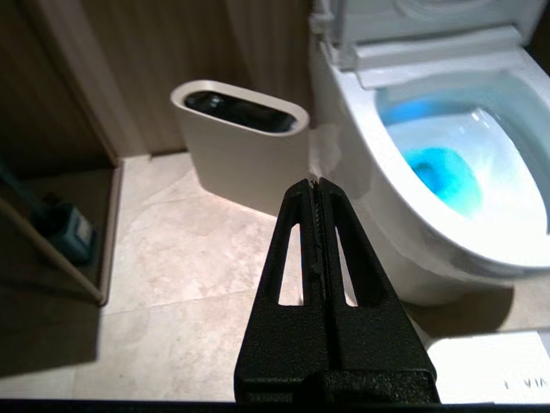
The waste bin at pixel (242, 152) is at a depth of 33.4 inches.
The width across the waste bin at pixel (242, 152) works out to 12.7 inches.
